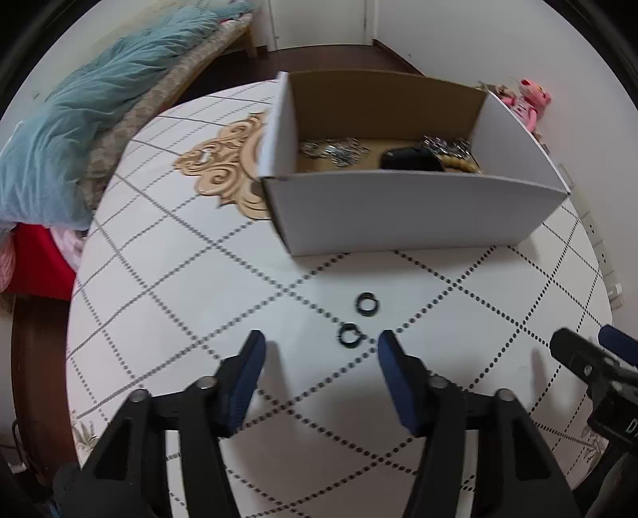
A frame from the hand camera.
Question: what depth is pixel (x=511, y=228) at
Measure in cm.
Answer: 12.5

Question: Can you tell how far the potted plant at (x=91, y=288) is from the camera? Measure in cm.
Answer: Not visible

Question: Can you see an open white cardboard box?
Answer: Yep

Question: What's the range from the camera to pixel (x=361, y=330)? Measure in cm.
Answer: 13.1

